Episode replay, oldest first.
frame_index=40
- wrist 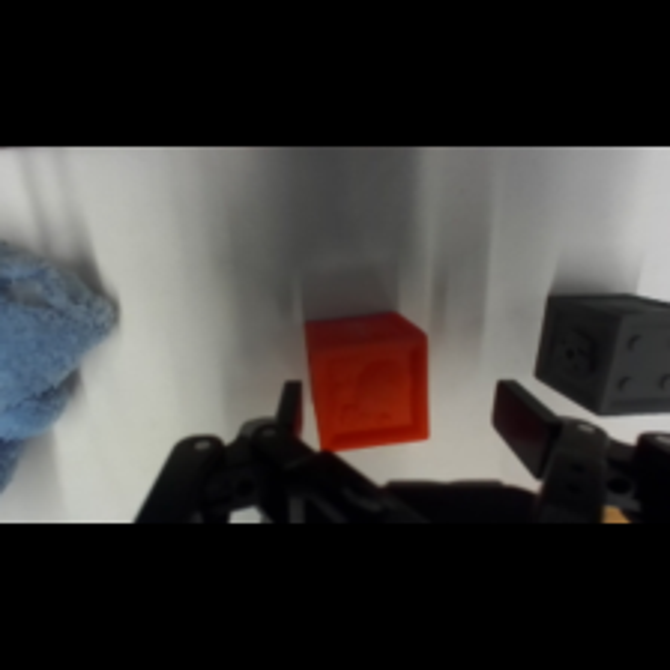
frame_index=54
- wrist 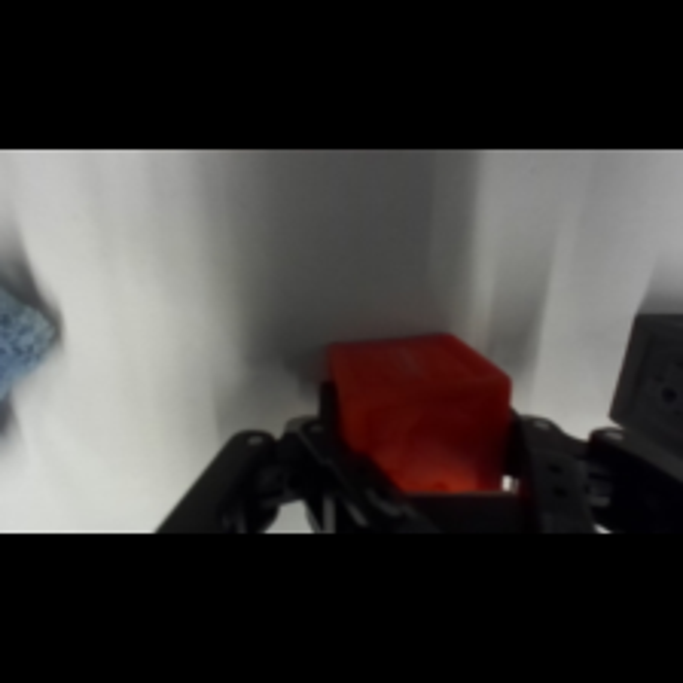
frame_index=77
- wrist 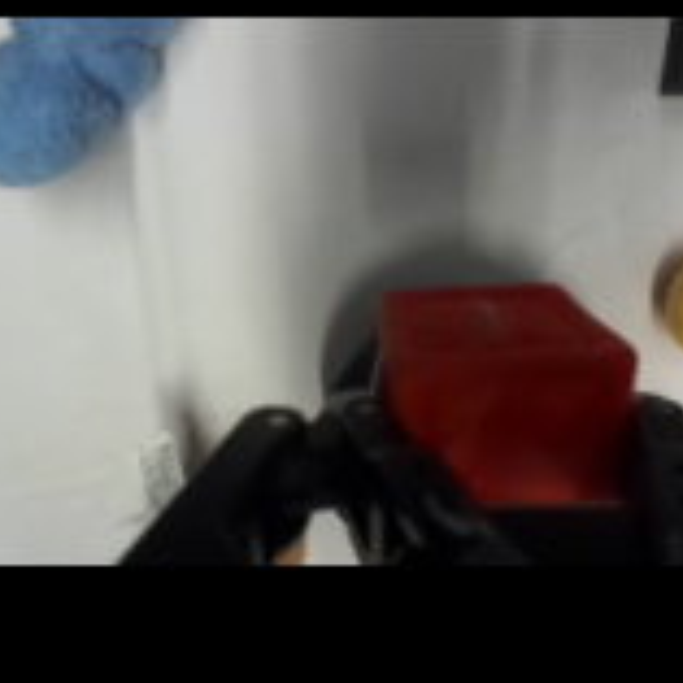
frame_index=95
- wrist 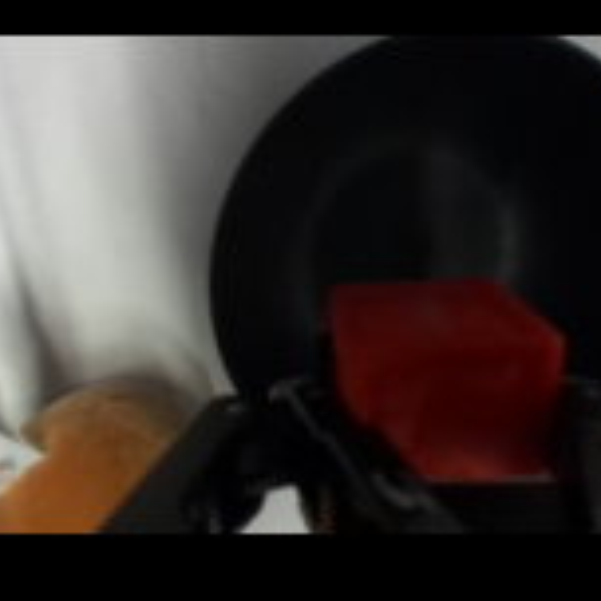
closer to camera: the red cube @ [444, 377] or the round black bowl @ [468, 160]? The red cube is closer.
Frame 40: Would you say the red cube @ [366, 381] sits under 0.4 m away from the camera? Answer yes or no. Yes.
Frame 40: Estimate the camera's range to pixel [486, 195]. 0.204 m or so.
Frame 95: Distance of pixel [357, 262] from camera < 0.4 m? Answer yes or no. Yes.
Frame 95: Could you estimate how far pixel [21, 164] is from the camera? I'd say 0.201 m.
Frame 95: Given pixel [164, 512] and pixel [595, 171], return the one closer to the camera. Pixel [164, 512], it seems.
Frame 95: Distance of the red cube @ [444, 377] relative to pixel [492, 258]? Roughly 0.111 m in a straight line.
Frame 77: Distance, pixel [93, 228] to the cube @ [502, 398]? About 0.282 m.
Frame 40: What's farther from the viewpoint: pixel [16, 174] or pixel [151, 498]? Pixel [16, 174] sits farther back.
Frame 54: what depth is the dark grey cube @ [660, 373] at The camera is 0.162 m from the dark grey cube @ [660, 373].
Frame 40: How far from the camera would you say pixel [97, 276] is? Estimated at 0.194 m.
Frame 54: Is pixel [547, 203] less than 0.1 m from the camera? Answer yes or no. No.
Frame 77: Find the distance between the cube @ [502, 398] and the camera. 0.126 m.
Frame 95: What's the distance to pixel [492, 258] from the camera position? Estimated at 0.209 m.
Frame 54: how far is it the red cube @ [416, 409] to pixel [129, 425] Roughly 0.126 m.
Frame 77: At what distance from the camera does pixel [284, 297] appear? About 0.327 m.
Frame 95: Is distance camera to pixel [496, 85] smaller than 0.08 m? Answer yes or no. No.
